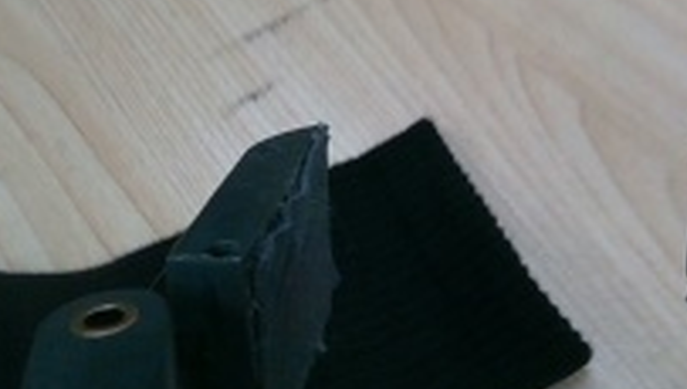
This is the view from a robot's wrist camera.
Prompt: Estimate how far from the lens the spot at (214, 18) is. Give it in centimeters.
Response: 22.5

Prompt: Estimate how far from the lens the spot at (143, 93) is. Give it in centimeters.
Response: 21.3

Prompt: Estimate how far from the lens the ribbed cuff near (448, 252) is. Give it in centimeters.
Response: 17.0

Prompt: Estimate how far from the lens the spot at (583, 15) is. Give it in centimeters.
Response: 20.5

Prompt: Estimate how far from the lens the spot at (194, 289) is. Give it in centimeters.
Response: 7.2

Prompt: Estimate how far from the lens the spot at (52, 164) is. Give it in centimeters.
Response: 20.4

